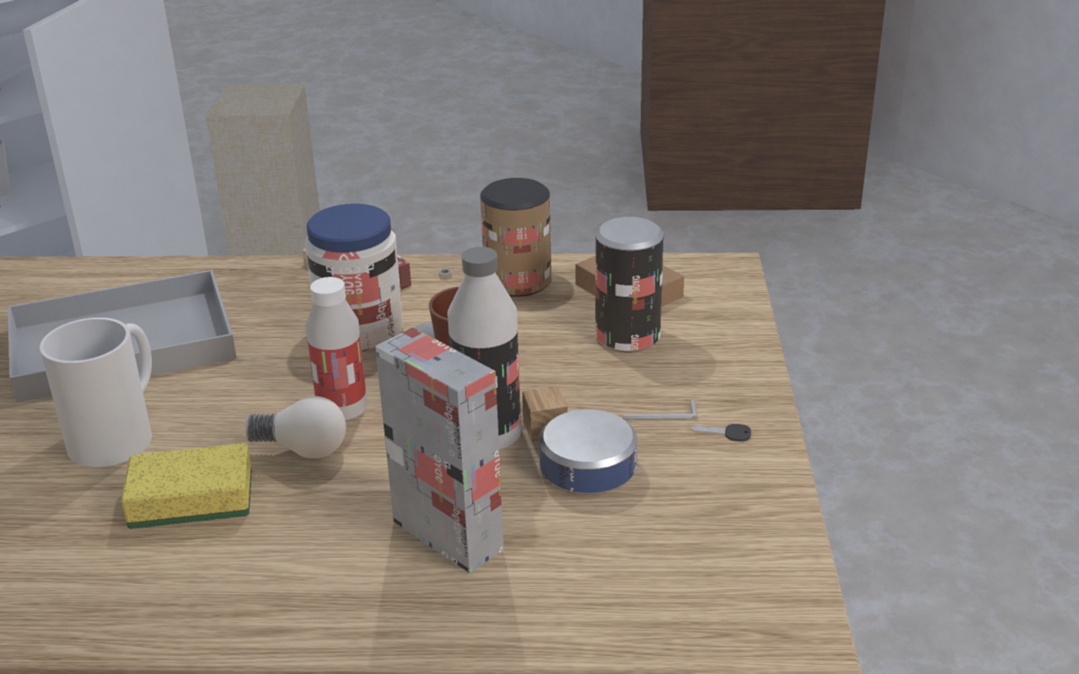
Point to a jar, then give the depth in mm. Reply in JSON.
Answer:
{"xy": [361, 264], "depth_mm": 1251}

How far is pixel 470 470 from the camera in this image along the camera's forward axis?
0.975m

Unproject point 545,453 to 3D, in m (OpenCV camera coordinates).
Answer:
(0.005, 0.099, 1.102)

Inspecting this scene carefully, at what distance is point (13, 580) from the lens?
1.027 meters

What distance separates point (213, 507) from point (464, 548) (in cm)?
22.3

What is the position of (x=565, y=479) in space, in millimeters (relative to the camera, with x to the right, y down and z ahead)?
(22, 121, 1096)

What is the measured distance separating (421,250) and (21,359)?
87.95 inches

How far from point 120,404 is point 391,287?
0.289 metres

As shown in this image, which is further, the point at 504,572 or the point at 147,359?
the point at 147,359

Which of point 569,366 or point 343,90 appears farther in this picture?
point 343,90

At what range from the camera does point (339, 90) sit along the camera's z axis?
179.38 inches

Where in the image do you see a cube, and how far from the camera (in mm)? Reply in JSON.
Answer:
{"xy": [541, 409], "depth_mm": 1154}

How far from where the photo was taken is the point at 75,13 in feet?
6.859

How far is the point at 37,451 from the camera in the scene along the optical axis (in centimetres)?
117.4

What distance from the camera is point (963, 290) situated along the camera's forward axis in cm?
326.7

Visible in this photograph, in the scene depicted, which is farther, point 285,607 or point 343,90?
point 343,90

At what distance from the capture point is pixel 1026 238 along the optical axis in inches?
137.63

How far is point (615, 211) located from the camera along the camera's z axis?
12.103 feet

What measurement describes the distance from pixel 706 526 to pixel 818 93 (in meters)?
2.628
